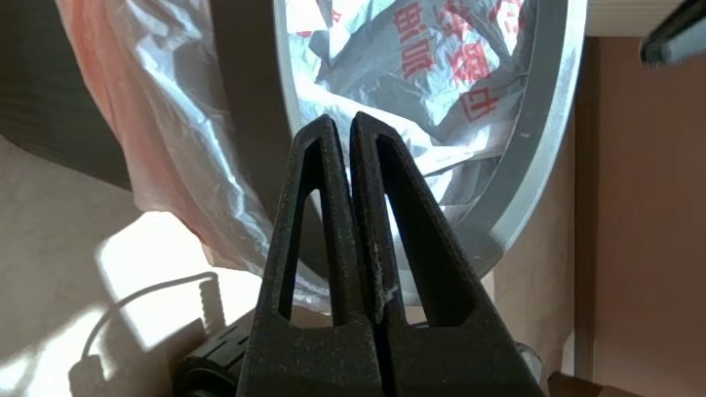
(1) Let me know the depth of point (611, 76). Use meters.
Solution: Maybe 1.095 m.
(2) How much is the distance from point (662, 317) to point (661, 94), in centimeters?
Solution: Roughly 42.9 cm.
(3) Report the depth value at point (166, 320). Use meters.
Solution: Somewhere near 0.515 m.
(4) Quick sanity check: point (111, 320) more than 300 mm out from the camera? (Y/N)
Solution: Y
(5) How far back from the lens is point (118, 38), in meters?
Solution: Roughly 0.172 m.
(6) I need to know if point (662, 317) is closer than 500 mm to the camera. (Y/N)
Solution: N
